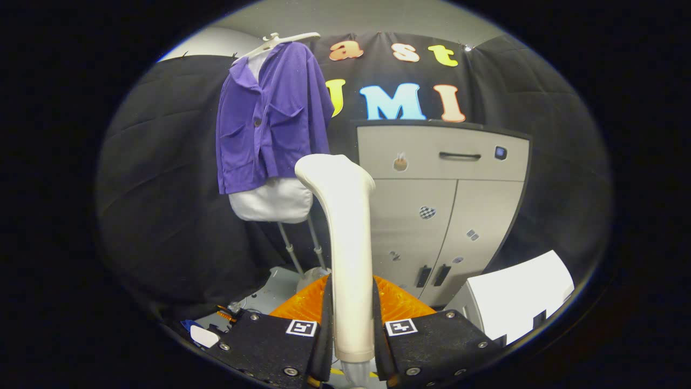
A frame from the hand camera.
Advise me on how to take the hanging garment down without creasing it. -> Lift it by the hanger rather than pulling on the fabric.
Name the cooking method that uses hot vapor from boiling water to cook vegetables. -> Steaming
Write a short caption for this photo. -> Gripper view of a hanging garment and a cabinet
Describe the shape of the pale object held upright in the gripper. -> Long and slim, with a bent, wider top
Checking: how far is the purple shirt at x=270, y=116 from my camera right now? -> 0.387 m
